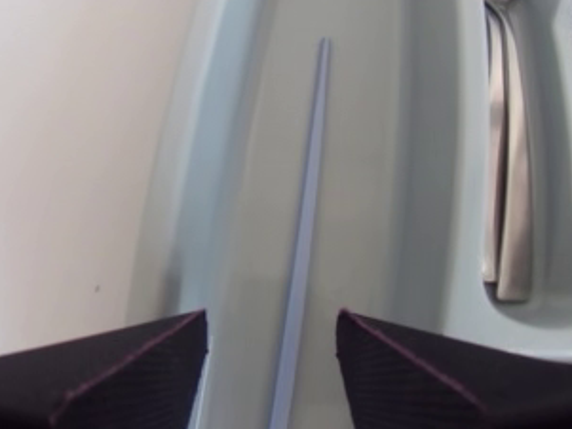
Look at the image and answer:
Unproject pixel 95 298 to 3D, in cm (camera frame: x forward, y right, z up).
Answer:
(15.3, -7.3, -3.3)

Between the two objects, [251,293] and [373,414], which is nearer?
[373,414]

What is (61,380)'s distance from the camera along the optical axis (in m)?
0.060

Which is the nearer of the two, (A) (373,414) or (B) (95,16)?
(A) (373,414)

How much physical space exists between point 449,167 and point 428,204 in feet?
0.054

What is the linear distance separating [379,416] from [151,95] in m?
0.148

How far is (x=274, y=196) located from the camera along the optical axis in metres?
0.160

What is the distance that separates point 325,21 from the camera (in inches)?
6.99

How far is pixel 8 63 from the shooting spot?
0.175 m

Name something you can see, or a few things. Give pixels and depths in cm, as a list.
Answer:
- blue stick (297,268): 15.4 cm

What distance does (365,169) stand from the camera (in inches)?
6.43

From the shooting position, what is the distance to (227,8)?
0.123 meters

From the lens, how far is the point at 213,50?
0.119 m

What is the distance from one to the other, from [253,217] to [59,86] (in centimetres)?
11.0

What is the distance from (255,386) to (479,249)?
0.089 m

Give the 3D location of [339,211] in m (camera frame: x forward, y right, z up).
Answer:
(0.160, 0.020, 0.001)

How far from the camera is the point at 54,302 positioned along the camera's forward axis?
152 mm

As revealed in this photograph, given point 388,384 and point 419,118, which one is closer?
point 388,384
